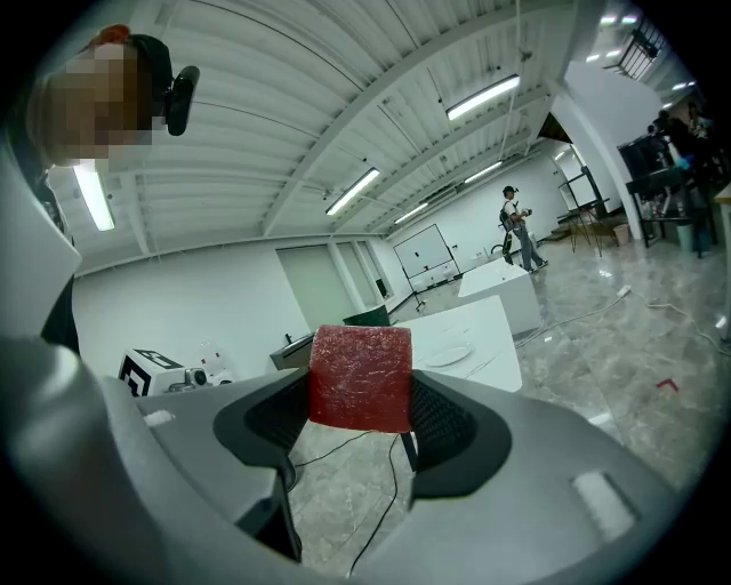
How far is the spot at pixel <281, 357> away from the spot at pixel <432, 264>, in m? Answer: 3.68
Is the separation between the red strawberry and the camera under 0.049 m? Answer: Red strawberry not visible
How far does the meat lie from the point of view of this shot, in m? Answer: 0.09
